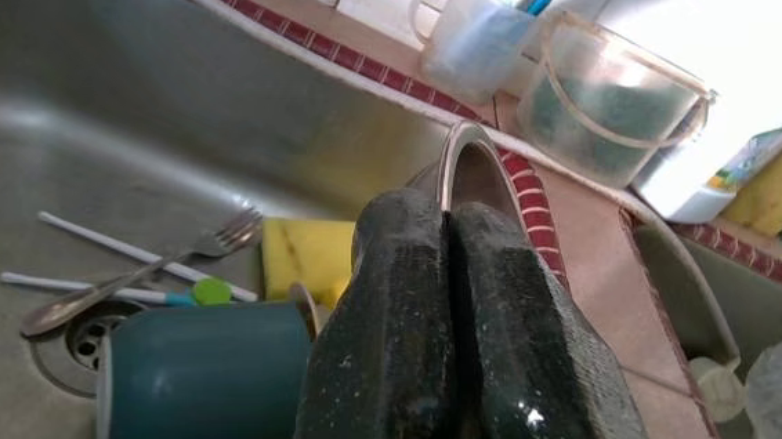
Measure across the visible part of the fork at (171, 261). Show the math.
Physical size: about 17.2 cm
Endpoints: (23, 333), (262, 219)
Size in pixels = sqrt((262 - 23)^2 + (333 - 219)^2) = 265 px
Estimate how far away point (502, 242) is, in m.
0.076
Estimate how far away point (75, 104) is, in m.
0.404
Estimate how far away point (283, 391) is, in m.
0.273
